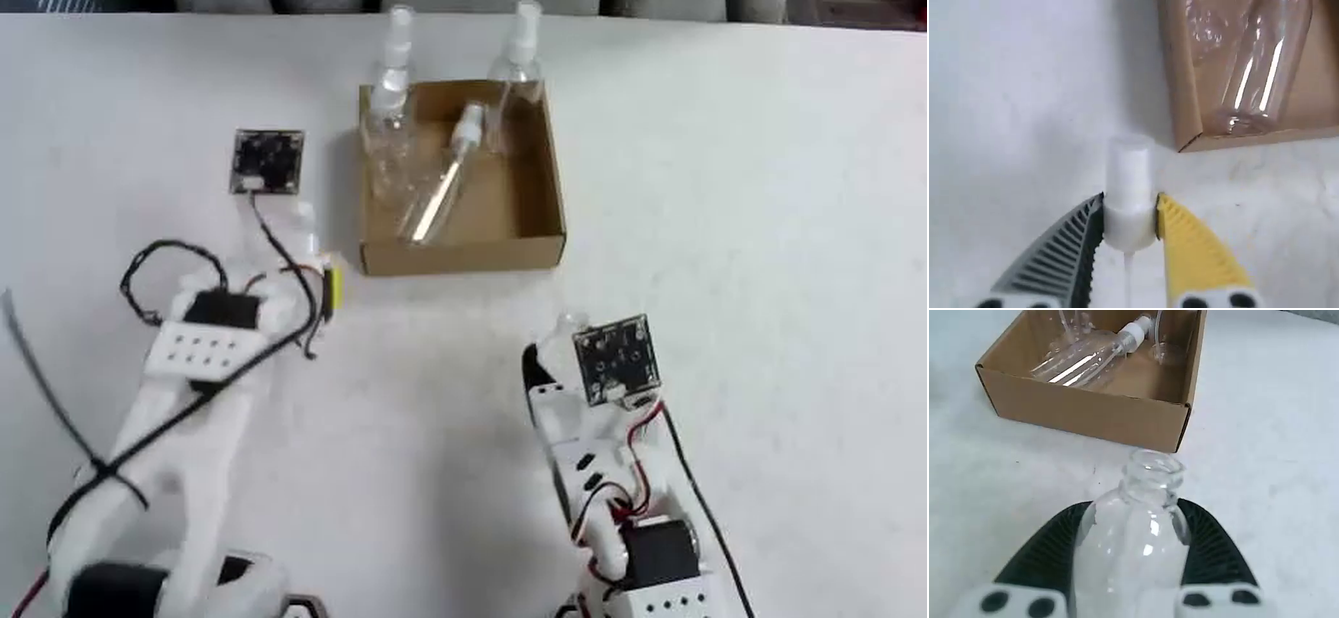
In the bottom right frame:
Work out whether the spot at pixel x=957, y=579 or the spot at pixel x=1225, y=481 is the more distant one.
the spot at pixel x=1225, y=481
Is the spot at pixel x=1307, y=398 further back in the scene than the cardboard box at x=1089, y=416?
yes
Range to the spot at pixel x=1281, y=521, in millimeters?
222mm
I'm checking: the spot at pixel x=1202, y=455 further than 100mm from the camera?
yes
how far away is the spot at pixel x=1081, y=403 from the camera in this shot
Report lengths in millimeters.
231mm
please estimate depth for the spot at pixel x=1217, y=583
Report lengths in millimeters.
81mm
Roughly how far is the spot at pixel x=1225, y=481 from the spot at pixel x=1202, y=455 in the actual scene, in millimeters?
30mm
